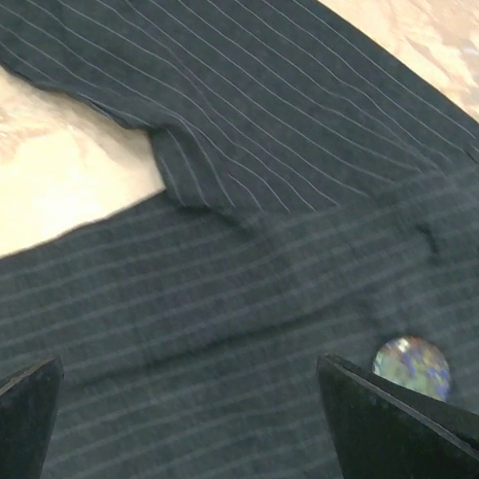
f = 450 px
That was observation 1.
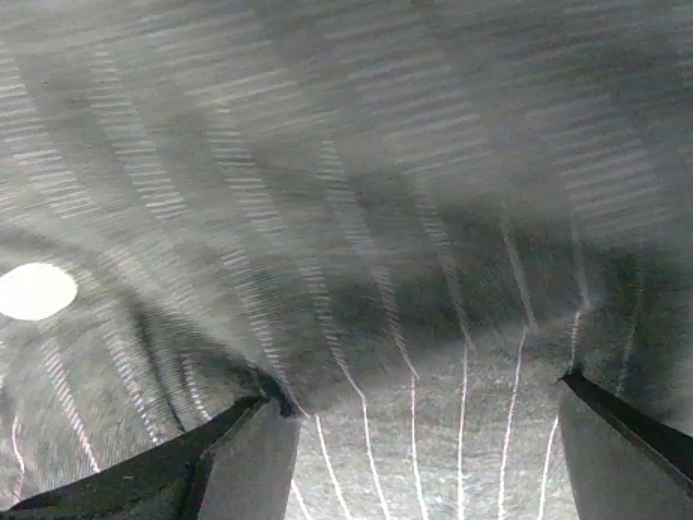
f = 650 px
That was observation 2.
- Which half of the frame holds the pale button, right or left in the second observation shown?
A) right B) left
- B
